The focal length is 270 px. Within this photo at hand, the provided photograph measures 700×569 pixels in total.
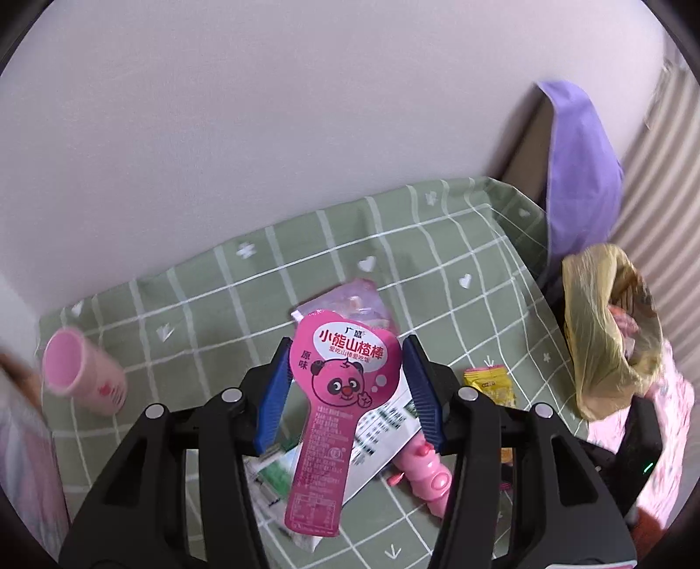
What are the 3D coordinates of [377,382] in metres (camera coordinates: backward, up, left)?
(-0.105, -0.042, -0.013)

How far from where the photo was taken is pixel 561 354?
0.270 metres

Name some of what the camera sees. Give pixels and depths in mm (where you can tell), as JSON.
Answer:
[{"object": "purple packet", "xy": [350, 298], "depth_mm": 246}, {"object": "yellow trash bag", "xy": [608, 333]}, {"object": "purple pillow", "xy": [577, 175]}, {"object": "pink panda snack wrapper", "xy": [337, 394], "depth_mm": 100}, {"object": "green checked cloth", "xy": [437, 263], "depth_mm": 260}, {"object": "green-and-white wrapper", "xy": [381, 433], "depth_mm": 166}]

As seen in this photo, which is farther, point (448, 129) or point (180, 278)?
point (448, 129)

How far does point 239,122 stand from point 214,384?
19.5cm

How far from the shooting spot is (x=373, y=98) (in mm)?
178

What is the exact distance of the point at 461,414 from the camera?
0.229 feet

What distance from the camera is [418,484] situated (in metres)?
0.157

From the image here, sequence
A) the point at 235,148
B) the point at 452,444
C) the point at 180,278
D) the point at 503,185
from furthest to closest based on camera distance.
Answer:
1. the point at 503,185
2. the point at 180,278
3. the point at 235,148
4. the point at 452,444

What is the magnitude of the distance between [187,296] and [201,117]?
0.508 feet

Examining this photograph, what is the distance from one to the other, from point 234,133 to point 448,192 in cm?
23.1

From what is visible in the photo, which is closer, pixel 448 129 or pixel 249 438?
pixel 249 438

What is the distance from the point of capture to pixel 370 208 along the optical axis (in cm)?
24.7

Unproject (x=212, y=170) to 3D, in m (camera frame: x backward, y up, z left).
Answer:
(-0.169, 0.081, 0.099)

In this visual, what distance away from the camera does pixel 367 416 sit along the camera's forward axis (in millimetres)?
174

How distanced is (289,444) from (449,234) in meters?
0.247

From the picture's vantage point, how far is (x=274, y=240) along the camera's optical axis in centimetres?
23.6

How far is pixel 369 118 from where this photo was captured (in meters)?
0.194
